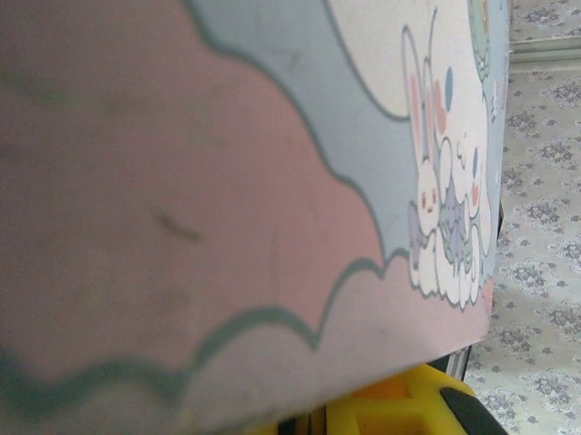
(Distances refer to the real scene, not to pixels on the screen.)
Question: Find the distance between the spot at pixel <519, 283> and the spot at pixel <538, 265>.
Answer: 4.5 centimetres

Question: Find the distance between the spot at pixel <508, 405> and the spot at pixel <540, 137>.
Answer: 48.8 centimetres

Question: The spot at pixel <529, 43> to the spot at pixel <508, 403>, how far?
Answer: 66.4 centimetres

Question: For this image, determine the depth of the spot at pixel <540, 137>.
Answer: 66.4 centimetres

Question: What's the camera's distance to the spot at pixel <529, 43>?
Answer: 67.7 centimetres

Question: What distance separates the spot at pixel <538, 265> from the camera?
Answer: 62.6 centimetres

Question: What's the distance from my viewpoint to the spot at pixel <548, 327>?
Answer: 59.9 centimetres

